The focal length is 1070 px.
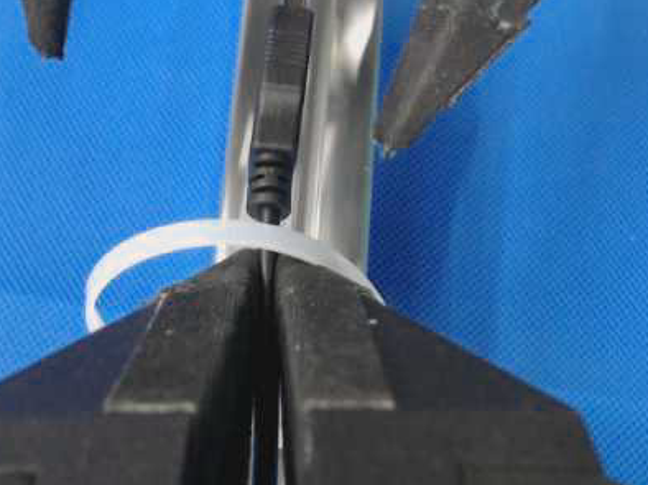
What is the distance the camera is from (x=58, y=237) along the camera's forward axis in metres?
0.231

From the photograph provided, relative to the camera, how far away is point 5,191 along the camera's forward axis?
233 mm

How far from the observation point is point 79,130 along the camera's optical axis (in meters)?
0.241

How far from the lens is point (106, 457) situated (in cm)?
7.4

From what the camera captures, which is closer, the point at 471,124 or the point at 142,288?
the point at 142,288

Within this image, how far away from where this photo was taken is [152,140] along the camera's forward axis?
0.242 m

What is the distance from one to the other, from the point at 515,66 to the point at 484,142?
0.076 feet

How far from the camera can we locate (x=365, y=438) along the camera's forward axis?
79 millimetres

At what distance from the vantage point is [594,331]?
240 millimetres

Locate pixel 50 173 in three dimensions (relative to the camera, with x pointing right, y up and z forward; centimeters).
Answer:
(-6.1, 1.5, 23.6)

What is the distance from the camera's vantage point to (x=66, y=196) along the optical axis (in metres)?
0.234

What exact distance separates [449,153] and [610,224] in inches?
1.59

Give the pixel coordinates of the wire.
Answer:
[282, 96]

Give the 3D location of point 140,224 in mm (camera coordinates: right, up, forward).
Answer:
(-40, 4, 234)

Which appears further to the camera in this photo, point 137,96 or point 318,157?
point 137,96

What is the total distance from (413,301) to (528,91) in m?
0.063

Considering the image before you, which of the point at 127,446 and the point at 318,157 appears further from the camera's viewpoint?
the point at 318,157

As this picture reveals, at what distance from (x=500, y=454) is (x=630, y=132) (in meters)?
0.197
